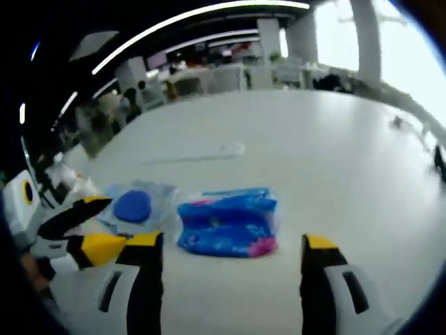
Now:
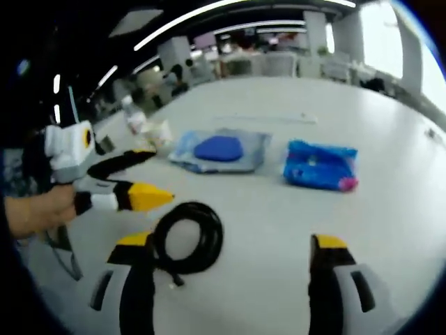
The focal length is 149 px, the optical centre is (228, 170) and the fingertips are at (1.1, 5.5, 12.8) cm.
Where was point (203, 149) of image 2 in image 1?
[119, 208]
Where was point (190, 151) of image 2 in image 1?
[111, 210]
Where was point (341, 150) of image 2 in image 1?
[252, 203]
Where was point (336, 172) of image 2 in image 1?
[245, 233]
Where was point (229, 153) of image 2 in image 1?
[138, 213]
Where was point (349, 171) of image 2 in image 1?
[265, 229]
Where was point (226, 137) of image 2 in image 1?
[139, 191]
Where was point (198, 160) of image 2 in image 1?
[117, 220]
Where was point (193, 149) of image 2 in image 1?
[113, 206]
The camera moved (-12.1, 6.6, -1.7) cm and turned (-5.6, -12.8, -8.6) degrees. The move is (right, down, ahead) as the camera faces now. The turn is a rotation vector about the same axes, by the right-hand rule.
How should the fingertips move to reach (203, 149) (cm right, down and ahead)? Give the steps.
Match in image 1: (119, 208)
Lens distortion: too large to triangulate
Estimated depth ≈ 30.7 cm
Right of the camera ≈ -5.3 cm
Down from the camera ≈ -4.4 cm
Offset = (right, down, depth) - fingertips = (-5.3, -4.4, 30.7) - (1.1, 5.5, 12.8) = (-6.4, -9.9, 17.9) cm
Is that point where the fingertips would close? no
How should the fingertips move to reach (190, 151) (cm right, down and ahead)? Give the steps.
Match in image 1: (111, 210)
Lens distortion: too large to triangulate
Estimated depth ≈ 32.1 cm
Right of the camera ≈ -8.5 cm
Down from the camera ≈ -4.2 cm
Offset = (right, down, depth) - fingertips = (-8.5, -4.2, 32.1) - (1.1, 5.5, 12.8) = (-9.6, -9.7, 19.3) cm
Is that point where the fingertips would close? no
